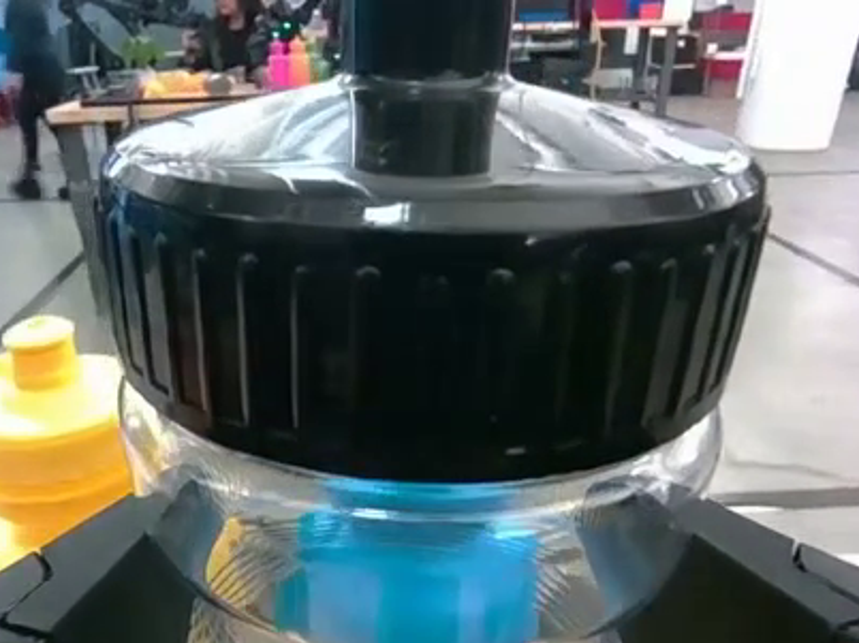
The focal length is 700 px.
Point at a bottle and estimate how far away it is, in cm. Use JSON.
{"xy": [430, 312], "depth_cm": 5.3}
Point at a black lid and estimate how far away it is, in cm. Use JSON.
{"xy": [430, 257], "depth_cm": 5.1}
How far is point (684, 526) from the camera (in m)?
0.078
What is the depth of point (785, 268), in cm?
324.2
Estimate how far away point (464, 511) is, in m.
0.062
